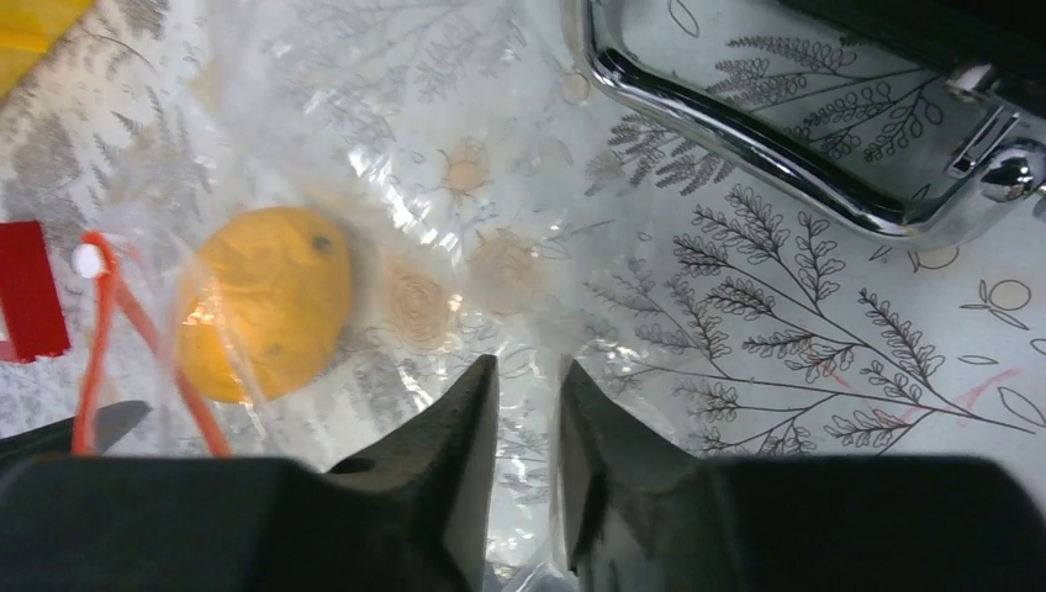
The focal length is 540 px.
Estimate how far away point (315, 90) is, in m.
0.214
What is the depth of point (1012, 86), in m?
0.084
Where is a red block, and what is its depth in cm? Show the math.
Pixel: (37, 336)
Edges: (35, 221), (35, 359)
Size in pixels = 359 - 221 = 138 px
Real size ~ 10.0 cm
Distance from the camera = focal length * real size / size in pixels = 540 * 10.0 / 138 = 39.1 cm
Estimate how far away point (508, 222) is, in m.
0.179
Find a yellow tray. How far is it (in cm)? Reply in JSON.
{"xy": [27, 42], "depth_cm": 29.9}
